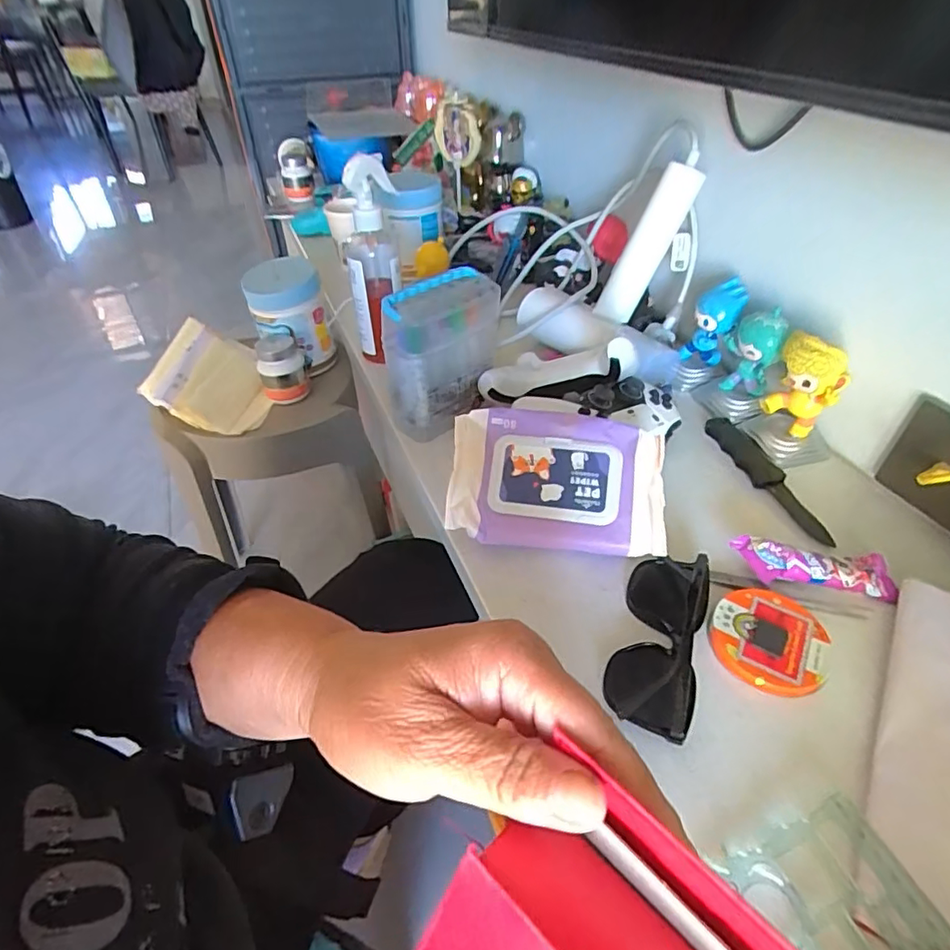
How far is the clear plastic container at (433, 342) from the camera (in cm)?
53.5
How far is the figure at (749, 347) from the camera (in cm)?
54.5
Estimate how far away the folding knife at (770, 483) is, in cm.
49.7
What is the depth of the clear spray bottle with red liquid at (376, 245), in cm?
60.7
